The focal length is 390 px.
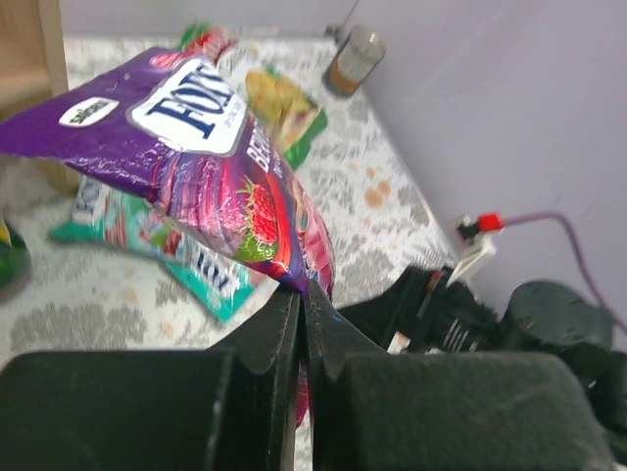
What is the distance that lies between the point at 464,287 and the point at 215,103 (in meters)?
0.32

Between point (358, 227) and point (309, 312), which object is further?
point (358, 227)

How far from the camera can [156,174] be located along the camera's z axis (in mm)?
99

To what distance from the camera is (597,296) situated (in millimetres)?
603

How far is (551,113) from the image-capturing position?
0.58 meters

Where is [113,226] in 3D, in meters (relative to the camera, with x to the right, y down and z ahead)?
(-0.223, -0.015, 0.443)

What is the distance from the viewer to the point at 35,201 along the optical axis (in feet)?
1.47

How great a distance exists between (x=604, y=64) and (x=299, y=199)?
58.9cm

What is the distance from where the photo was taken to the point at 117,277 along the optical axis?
1.501 ft

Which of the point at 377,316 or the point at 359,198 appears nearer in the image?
the point at 377,316

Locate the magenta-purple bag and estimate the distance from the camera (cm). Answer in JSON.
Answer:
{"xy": [212, 167], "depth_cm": 11.3}

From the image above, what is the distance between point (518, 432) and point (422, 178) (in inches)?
32.03

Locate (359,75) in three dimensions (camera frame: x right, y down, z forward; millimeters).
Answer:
(98, -301, 704)

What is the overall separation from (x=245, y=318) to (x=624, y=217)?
0.56 m

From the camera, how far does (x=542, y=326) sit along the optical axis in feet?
0.91

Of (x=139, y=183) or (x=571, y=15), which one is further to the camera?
(x=571, y=15)

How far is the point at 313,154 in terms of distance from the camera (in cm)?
67.1

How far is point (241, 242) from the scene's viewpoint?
0.11 meters
